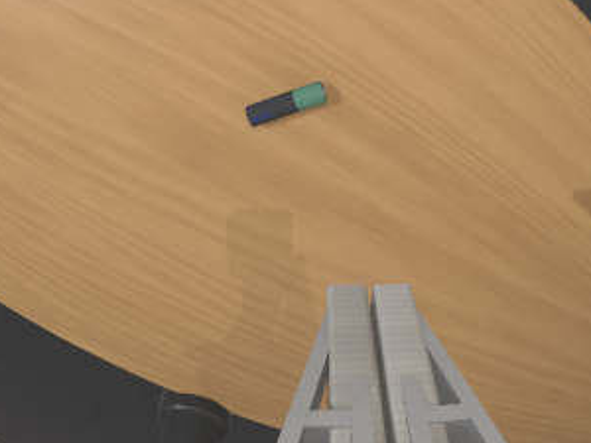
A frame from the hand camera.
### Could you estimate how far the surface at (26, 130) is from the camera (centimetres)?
The depth is 28.1 cm.

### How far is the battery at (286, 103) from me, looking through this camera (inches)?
The camera is 9.8 in from the battery at (286, 103).

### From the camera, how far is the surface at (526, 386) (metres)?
0.438 m or so.

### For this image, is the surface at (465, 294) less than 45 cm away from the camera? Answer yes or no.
yes

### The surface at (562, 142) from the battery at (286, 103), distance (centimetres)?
approx 20.4 cm

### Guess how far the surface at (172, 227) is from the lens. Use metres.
0.323 m.

